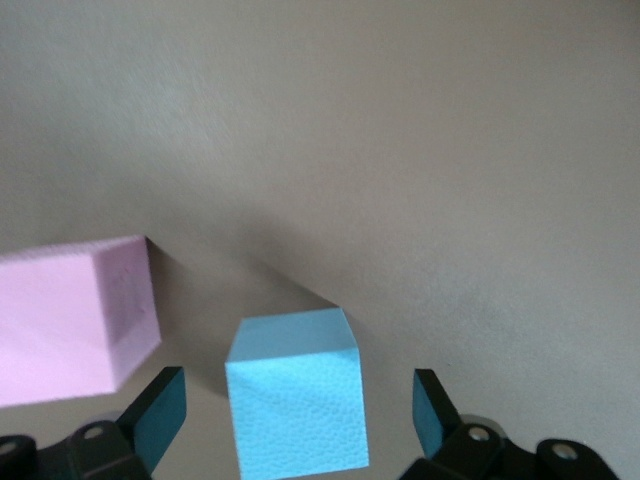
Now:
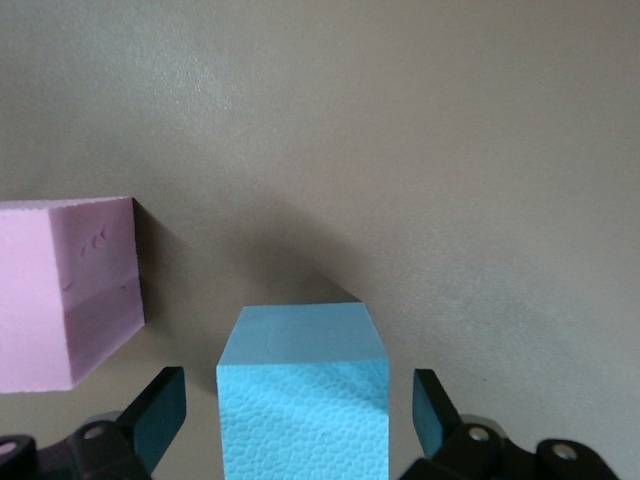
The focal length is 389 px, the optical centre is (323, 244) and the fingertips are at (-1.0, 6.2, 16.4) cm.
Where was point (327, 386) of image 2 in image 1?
[313, 373]
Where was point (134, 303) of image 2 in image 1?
[152, 323]
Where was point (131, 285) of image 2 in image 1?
[148, 308]
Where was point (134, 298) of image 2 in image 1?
[151, 319]
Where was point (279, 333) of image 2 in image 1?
[273, 336]
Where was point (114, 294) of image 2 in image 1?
[137, 316]
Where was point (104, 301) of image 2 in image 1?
[131, 322]
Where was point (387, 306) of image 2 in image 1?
[361, 309]
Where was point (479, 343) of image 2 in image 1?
[441, 334]
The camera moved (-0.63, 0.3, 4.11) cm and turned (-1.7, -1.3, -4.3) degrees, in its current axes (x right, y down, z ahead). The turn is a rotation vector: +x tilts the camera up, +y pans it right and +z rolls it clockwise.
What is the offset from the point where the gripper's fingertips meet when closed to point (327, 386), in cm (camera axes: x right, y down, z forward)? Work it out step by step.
Same point in image 1: (313, 373)
Lens distortion: small
With the camera's turn undone = (313, 373) rotated by (1.7, 1.3, 4.3) degrees = (313, 359)
Parallax in y = 359 - 386 = -27 px
Pixels from centre = 359 - 244 = 115 px
Depth = (focal length × move down - pixels from centre × move ahead) / parallax = (389 × 0.3 - 115 × 4.11) / (-27) = (116.7 - 472.65) / (-27) = -355.95 / (-27) = 13.2 cm
Right of the camera = (x - centre x) × depth / focal length = (327 - 323) × 13.2 / 389 = 0.1 cm
Down from the camera = (y - centre y) × depth / focal length = (386 - 244) × 13.2 / 389 = 4.8 cm
Offset = (right, down, depth) - fingertips = (0.1, 4.8, 13.2) - (-1.0, 6.2, 16.4) = (1.1, -1.4, -3.2) cm
Would closing now pinch that exact spot? maybe
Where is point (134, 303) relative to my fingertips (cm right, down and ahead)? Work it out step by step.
Same point in image 1: (152, 323)
Lens distortion: small
With the camera's turn undone = (152, 323) rotated by (1.7, 1.3, 4.3) degrees = (158, 298)
Parallax in x = 158 - 134 = 24 px
Pixels from centre = 158 - 323 = -165 px
Depth = (focal length × move right - pixels from centre × move ahead) / parallax = (389 × (-0.63) - (-165) × 4.11) / 24 = (-245.07 - (-678.15)) / 24 = 433.08 / 24 = 18.0 cm
Right of the camera = (x - centre x) × depth / focal length = (134 - 323) × 18.0 / 389 = -8.7 cm
Down from the camera = (y - centre y) × depth / focal length = (303 - 244) × 18.0 / 389 = 2.7 cm
Offset = (right, down, depth) - fingertips = (-8.7, 2.7, 18.0) - (-1.0, 6.2, 16.4) = (-7.7, -3.5, 1.6) cm
Would closing now pinch that exact spot? no
